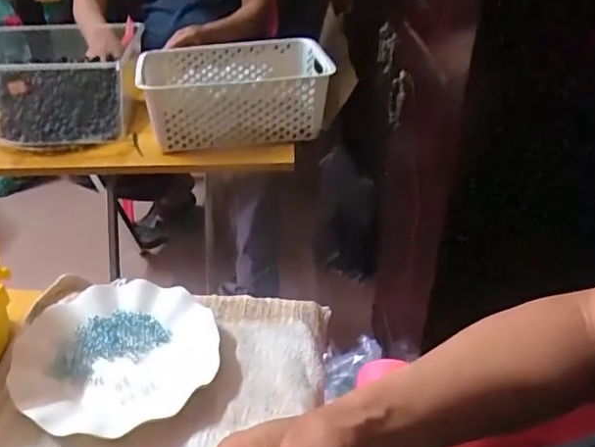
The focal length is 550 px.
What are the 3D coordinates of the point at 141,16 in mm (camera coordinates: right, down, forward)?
(-411, -543, 1436)

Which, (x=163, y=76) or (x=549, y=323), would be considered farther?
(x=163, y=76)

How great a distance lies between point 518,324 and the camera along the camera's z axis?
442 millimetres

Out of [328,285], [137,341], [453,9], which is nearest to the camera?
[137,341]

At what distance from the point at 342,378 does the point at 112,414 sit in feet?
2.068

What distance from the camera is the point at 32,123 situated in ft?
2.834

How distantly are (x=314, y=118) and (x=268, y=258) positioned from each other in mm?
381

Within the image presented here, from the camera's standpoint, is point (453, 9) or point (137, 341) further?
point (453, 9)

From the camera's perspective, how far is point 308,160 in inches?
41.65

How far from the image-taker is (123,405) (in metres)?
0.443

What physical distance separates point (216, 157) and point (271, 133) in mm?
102

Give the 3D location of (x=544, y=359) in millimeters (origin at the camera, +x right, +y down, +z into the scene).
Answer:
(178, 99, 413)

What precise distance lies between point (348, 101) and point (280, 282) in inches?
16.94

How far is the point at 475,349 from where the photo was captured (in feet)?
1.395

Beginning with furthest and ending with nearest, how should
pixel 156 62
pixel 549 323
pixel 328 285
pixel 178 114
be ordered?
pixel 328 285 > pixel 156 62 > pixel 178 114 > pixel 549 323

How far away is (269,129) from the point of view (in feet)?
2.979

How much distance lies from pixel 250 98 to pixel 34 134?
36.3 cm

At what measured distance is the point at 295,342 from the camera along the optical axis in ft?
1.661

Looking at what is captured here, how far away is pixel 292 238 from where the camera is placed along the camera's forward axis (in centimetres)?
117.4

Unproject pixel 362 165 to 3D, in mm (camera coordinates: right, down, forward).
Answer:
(124, -114, 1108)

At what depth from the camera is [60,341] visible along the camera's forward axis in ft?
1.597

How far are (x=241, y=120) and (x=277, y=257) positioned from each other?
390 millimetres

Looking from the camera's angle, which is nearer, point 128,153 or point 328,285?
point 128,153
